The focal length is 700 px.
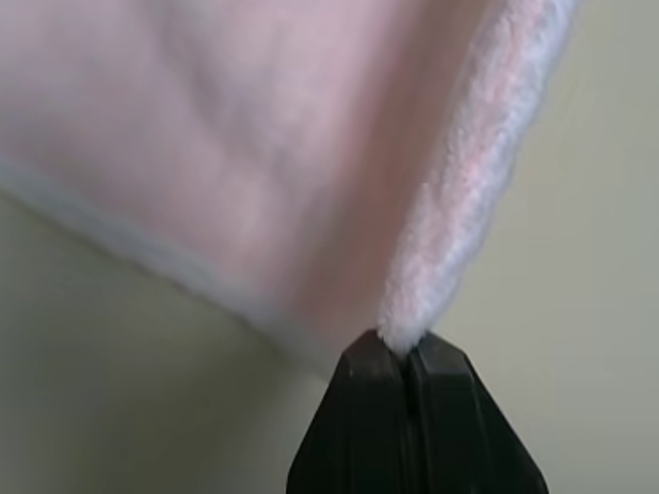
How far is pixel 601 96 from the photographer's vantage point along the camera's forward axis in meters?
0.184

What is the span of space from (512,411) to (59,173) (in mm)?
128

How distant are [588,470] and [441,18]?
121mm

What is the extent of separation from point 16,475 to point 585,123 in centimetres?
16.7

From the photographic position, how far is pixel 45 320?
0.544 ft

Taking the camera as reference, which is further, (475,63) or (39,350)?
(39,350)

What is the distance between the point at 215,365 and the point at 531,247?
0.086m

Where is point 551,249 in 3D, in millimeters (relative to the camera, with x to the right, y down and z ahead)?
(58, 1, 182)

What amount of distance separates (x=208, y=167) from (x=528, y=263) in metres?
0.085

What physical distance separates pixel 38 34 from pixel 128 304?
68 millimetres

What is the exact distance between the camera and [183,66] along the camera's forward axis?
17.0 cm

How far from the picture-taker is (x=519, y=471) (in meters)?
0.079

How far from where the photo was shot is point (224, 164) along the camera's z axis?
0.172 meters

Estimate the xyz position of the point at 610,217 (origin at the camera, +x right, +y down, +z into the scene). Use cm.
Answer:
(7.4, -0.7, 18.4)

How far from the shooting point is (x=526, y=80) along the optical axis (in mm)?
117

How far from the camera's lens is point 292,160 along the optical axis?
0.526 ft

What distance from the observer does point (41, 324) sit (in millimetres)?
166

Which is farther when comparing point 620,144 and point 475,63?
point 620,144

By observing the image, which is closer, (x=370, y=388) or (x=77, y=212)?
(x=370, y=388)

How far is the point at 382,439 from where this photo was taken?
0.083m

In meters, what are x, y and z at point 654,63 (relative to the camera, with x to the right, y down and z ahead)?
(0.086, -0.049, 0.187)
